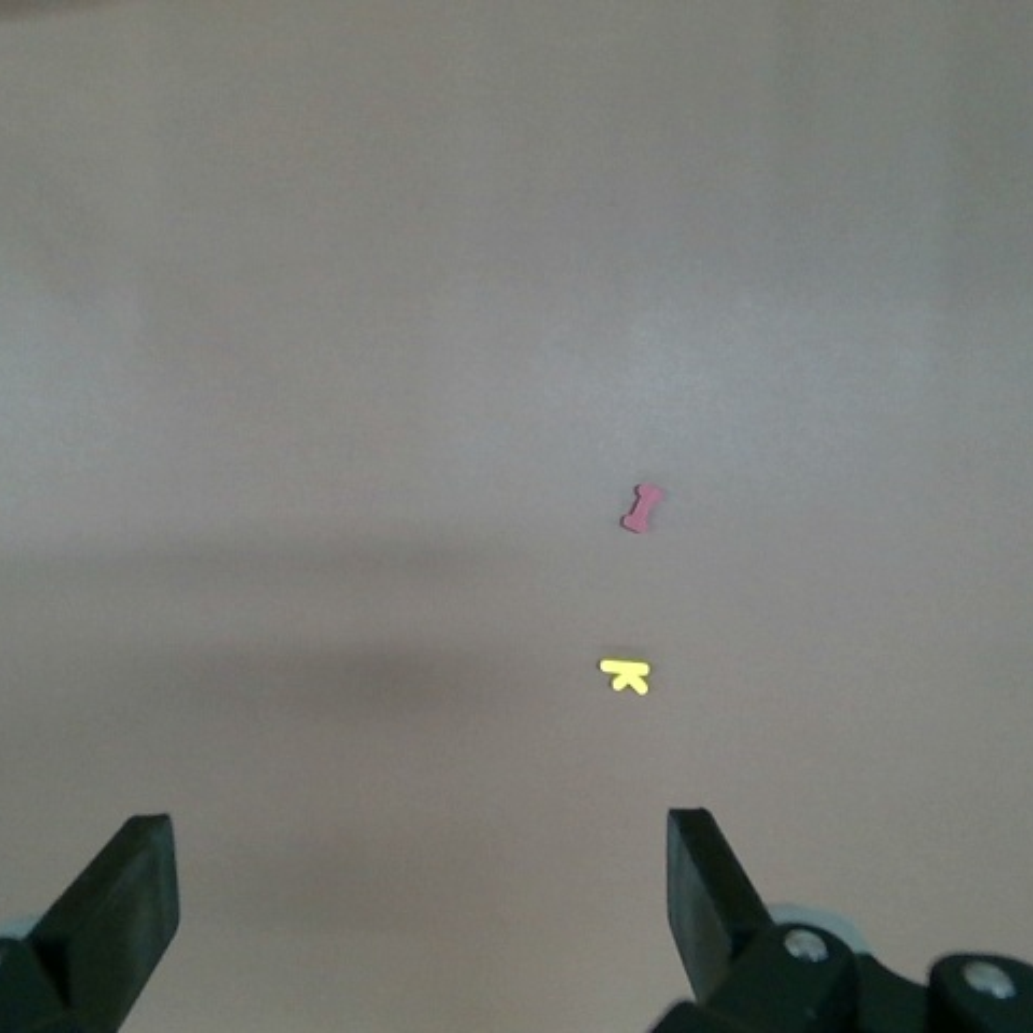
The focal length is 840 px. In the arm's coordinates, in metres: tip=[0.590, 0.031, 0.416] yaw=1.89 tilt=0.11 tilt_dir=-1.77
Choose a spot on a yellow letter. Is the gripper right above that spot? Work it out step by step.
Yellow letter: pixel (625, 676)
Spot straight below the gripper: (517, 567)
Gap right in the picture ≈ 0.075 m
Gap up in the picture ≈ -0.077 m
Picture right, in the arm's axes = (cos(yaw), sin(yaw)) = (cos(1.89), sin(1.89)) = (-0.314, 0.949)
Picture up, in the arm's axes = (-sin(yaw), cos(yaw)) = (-0.949, -0.314)
Move = gap right · picture right + gap up · picture up = 0.075 · (-0.314, 0.949) + (-0.077) · (-0.949, -0.314) = (0.050, 0.095) m
New position = tip + move = (0.590, 0.031) + (0.050, 0.095) = (0.640, 0.126) m
Length of the move = √(0.050² + 0.095²) = 0.107 m
Lined up (within 0.02 m)? 0.107 ≥ 0.02, so no
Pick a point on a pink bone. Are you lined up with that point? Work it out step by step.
Pink bone: pixel (646, 508)
Spot straight below the gripper: (517, 567)
Gap right in the picture ≈ 0.089 m
Gap up in the picture ≈ 0.040 m
Picture right, in the arm's axes = (cos(yaw), sin(yaw)) = (cos(1.89), sin(1.89)) = (-0.314, 0.949)
Picture up, in the arm's axes = (-sin(yaw), cos(yaw)) = (-0.949, -0.314)
Move = gap right · picture right + gap up · picture up = 0.089 · (-0.314, 0.949) + 0.040 · (-0.949, -0.314) = (-0.066, 0.072) m
New position = tip + move = (0.590, 0.031) + (-0.066, 0.072) = (0.524, 0.103) m
Length of the move = √((-0.066)² + 0.072²) = 0.098 m
Lined up (within 0.02 m)? 0.098 ≥ 0.02, so no
